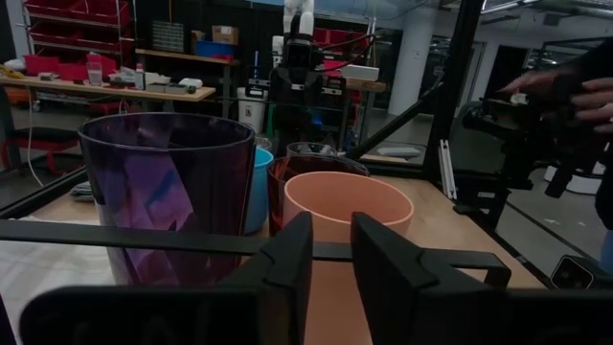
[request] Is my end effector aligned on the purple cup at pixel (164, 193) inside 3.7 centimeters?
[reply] no
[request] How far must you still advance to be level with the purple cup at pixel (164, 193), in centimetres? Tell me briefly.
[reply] Looks like 4.1 centimeters.
